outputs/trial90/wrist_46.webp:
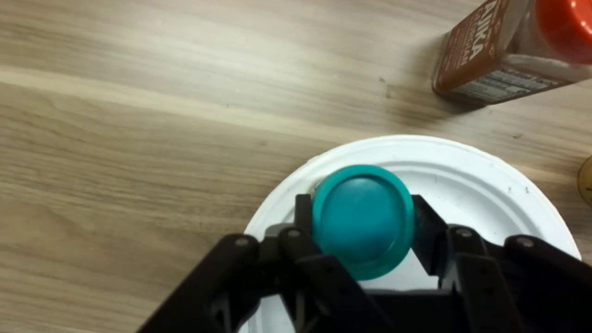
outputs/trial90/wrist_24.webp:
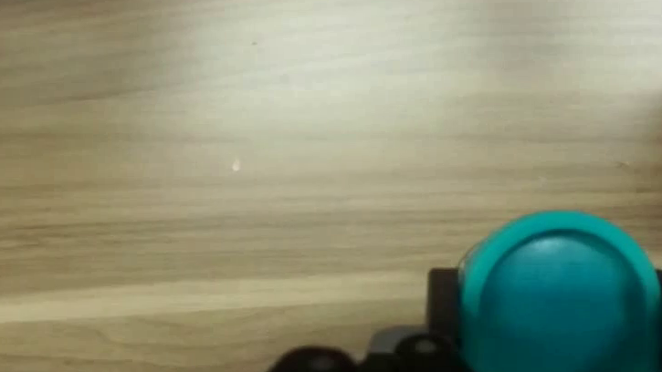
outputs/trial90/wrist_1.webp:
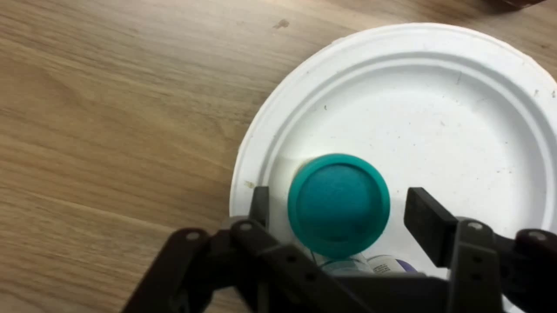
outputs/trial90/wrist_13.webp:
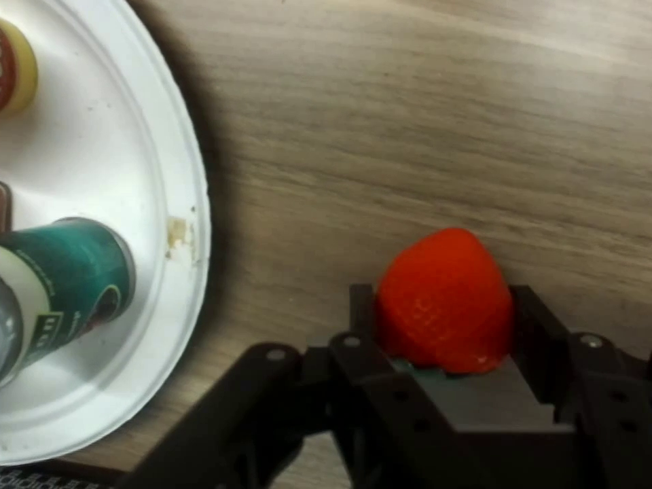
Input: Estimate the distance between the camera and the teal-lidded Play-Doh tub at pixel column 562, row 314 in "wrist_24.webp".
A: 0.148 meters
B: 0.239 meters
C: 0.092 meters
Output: A: 0.148 meters
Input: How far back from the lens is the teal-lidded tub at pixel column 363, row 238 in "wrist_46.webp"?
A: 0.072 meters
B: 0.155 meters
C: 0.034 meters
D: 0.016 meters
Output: B: 0.155 meters
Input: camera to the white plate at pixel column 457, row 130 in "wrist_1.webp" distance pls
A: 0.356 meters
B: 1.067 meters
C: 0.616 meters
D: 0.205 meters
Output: D: 0.205 meters
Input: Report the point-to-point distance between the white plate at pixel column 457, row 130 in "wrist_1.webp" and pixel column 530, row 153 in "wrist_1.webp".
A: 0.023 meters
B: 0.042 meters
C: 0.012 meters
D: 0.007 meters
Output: B: 0.042 meters
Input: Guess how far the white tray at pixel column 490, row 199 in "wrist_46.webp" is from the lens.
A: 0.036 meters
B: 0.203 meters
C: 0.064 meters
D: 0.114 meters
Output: B: 0.203 meters
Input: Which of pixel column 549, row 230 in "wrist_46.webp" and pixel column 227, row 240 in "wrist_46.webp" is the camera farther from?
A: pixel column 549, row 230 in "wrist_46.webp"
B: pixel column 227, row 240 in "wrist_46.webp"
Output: A: pixel column 549, row 230 in "wrist_46.webp"
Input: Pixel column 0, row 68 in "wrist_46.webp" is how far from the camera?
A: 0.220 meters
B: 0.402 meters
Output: A: 0.220 meters
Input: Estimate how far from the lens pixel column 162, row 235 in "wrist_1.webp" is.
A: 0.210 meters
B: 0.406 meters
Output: A: 0.210 meters
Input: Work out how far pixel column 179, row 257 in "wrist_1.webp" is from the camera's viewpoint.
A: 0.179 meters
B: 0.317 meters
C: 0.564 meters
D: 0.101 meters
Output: D: 0.101 meters
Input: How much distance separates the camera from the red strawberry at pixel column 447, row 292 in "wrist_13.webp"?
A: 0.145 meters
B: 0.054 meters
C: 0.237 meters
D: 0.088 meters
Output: A: 0.145 meters
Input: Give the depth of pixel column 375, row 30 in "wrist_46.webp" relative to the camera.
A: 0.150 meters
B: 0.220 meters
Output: B: 0.220 meters
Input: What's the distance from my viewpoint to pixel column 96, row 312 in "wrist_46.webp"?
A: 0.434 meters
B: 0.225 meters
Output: B: 0.225 meters
